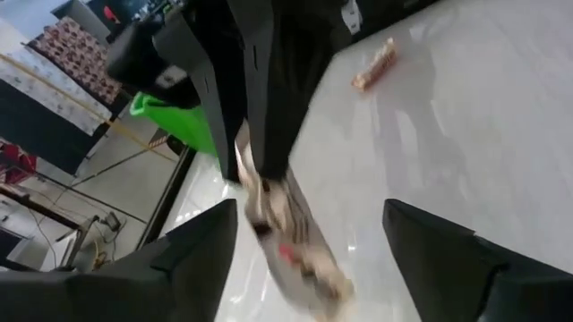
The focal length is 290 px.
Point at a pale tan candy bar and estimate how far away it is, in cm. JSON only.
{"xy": [385, 58], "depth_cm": 36.0}
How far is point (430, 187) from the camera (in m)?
0.23
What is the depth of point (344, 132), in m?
0.34
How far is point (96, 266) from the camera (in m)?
2.25
